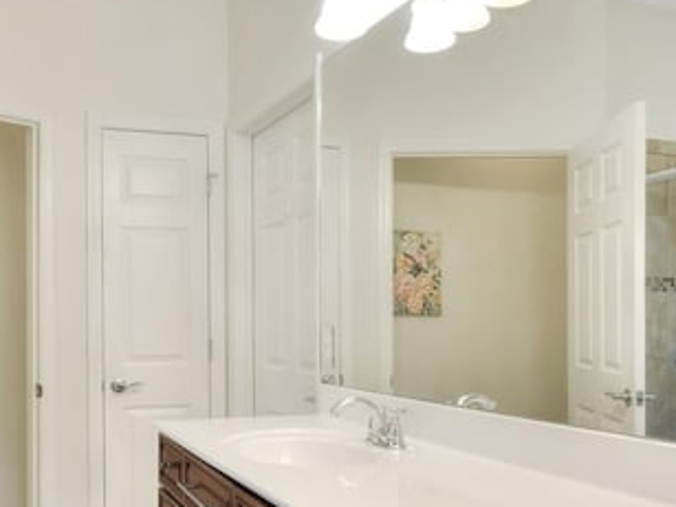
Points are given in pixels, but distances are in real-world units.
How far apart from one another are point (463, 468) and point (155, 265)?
1.87 metres

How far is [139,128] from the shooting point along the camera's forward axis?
2.98m

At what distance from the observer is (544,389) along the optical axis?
1.50m

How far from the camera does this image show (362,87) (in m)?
2.19

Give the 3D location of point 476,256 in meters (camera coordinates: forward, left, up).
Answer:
(1.74, -0.32, -0.02)

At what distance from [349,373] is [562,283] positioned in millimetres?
896

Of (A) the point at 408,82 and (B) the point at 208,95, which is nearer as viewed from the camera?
(A) the point at 408,82

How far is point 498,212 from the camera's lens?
66.0 inches

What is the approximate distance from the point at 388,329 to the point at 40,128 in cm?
173

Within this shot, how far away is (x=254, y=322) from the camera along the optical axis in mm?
2997

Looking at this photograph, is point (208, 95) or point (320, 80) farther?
point (208, 95)

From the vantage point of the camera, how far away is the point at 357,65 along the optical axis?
2225 millimetres

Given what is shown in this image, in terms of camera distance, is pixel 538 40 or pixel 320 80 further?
pixel 320 80

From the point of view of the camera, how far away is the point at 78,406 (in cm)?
273

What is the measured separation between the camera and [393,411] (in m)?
1.85

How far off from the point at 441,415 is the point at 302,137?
1290mm

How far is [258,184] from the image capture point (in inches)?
120

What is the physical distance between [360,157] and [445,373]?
0.77 metres

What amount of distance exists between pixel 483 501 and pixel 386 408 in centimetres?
64

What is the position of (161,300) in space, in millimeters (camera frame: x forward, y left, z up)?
(2964, 796, -213)

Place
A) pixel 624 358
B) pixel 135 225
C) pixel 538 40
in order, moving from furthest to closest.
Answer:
pixel 135 225, pixel 538 40, pixel 624 358

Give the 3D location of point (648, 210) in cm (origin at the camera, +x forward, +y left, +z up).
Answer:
(132, -53, 7)

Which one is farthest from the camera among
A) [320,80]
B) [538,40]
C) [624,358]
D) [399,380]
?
[320,80]
